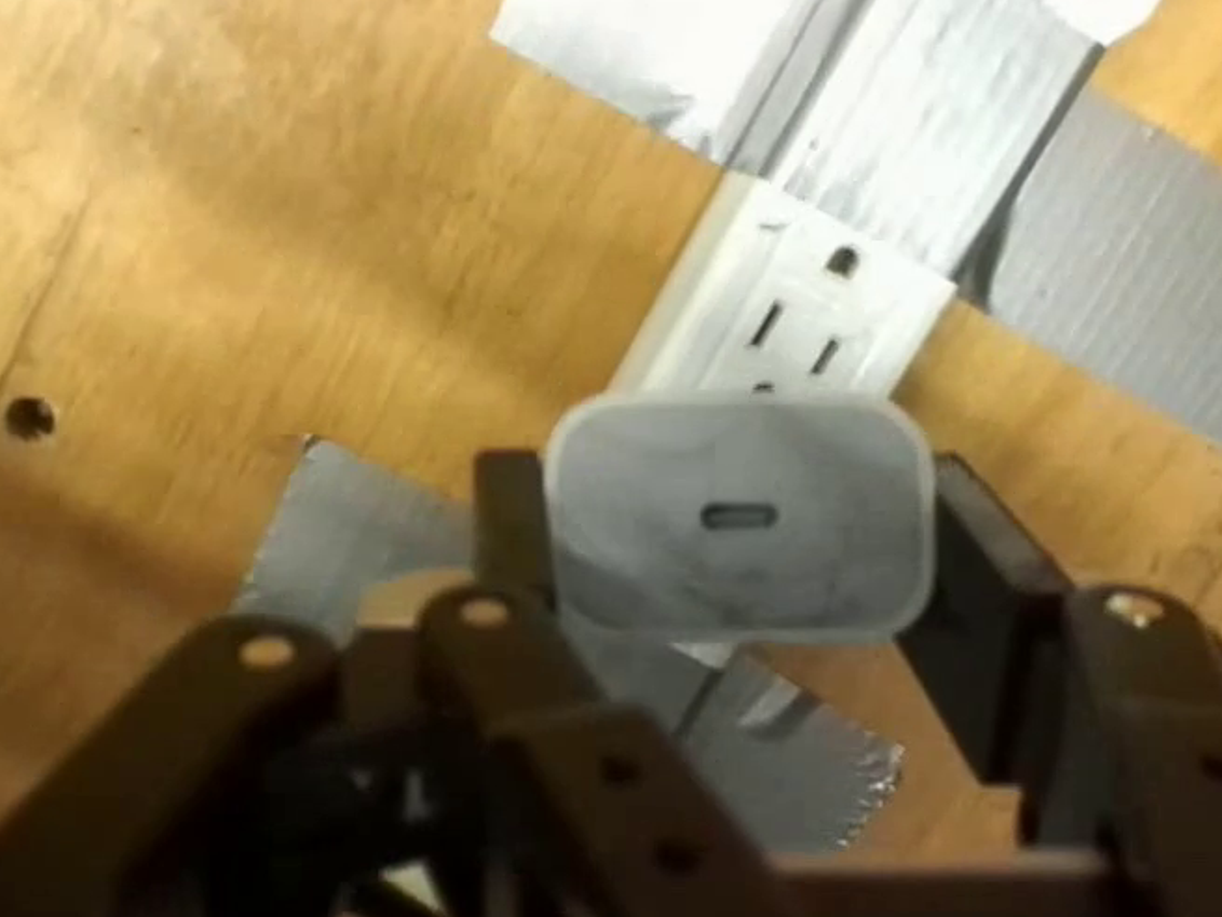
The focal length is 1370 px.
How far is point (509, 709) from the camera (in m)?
0.108
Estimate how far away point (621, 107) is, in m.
0.264
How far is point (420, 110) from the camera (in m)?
0.262
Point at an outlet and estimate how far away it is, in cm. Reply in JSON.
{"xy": [796, 308], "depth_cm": 24.8}
